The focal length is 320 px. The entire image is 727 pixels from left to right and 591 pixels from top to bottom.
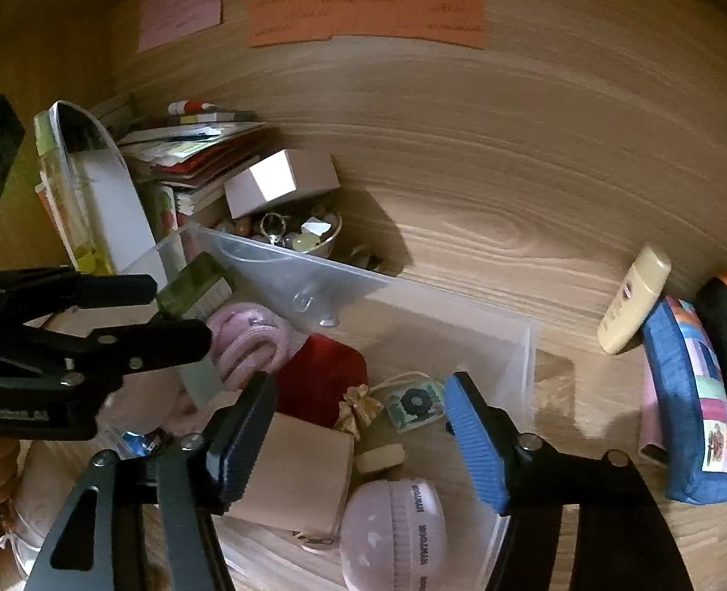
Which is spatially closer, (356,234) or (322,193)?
(322,193)

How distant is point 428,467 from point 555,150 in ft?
0.787

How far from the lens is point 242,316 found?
0.217 m

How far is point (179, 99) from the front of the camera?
27.2cm

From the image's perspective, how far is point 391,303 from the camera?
7.48 inches

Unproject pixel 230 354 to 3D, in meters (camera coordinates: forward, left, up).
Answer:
(0.194, 0.086, -0.038)

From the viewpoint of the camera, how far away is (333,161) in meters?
0.272

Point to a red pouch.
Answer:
(322, 374)

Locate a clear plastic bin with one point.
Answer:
(514, 347)

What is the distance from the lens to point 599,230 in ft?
0.710

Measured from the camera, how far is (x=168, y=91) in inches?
10.54

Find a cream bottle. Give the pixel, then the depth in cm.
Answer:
(634,301), 18.9 cm

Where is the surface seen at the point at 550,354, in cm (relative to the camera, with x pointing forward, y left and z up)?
(23.1, -15.4, -4.8)

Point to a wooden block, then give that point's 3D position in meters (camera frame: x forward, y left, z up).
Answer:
(379,458), at (0.133, -0.008, -0.074)

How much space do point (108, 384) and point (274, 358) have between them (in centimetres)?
12.9

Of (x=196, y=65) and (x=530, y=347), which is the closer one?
(x=530, y=347)

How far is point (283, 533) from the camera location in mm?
134

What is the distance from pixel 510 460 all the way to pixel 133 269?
0.783 ft

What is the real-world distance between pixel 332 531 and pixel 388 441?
3.11 inches

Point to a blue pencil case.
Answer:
(692, 399)

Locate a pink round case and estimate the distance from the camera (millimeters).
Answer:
(394, 535), 90 millimeters

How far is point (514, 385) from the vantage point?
0.460 feet

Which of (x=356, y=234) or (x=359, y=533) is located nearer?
(x=359, y=533)
